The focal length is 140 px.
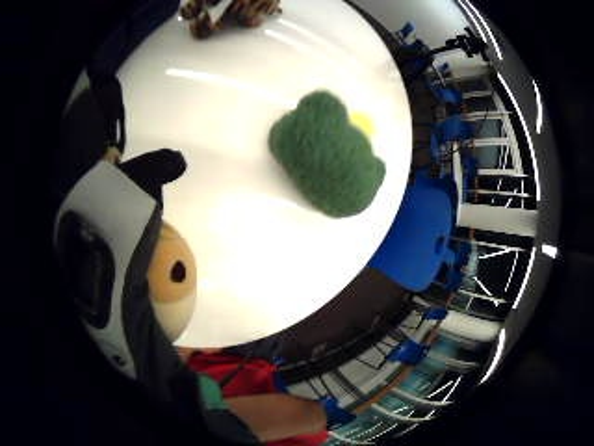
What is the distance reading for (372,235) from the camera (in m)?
0.262
